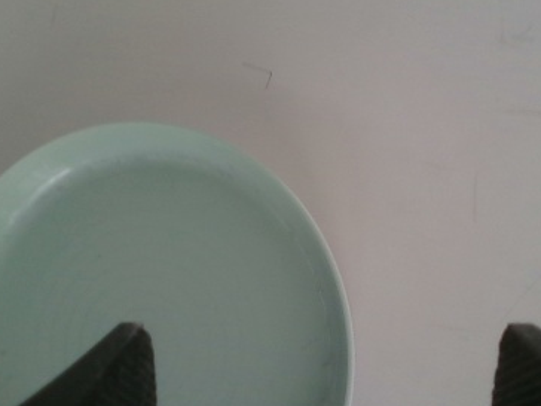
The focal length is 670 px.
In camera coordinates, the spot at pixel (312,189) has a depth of 28.8 centimetres.
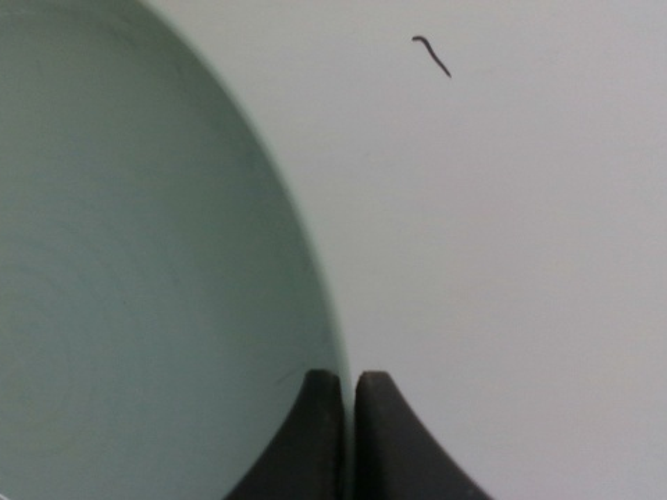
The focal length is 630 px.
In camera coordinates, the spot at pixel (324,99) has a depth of 20.5 centimetres.
